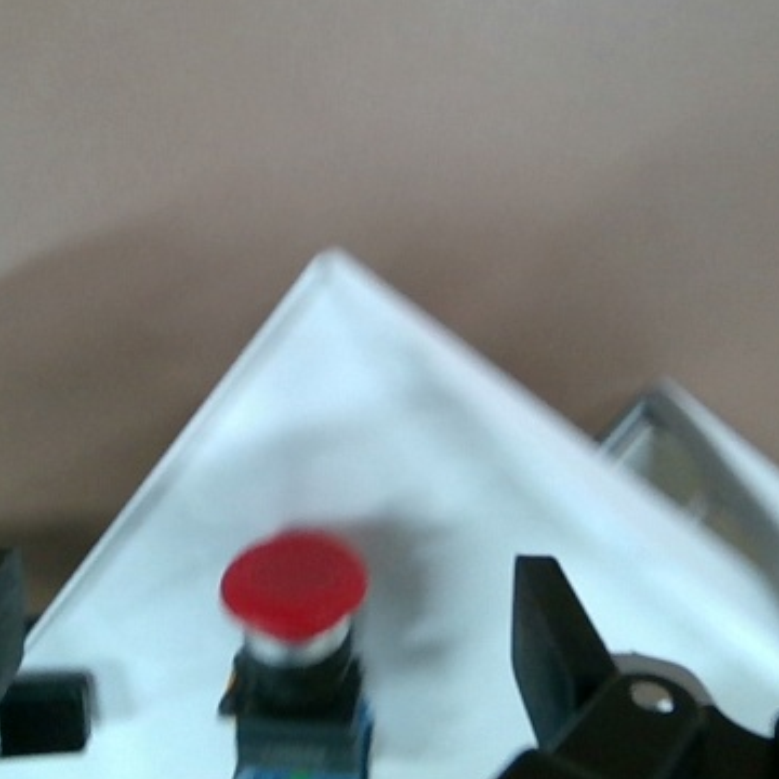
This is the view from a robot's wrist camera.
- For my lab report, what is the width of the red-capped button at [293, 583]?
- 1.3 in
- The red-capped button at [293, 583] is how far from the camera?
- 8.6 in
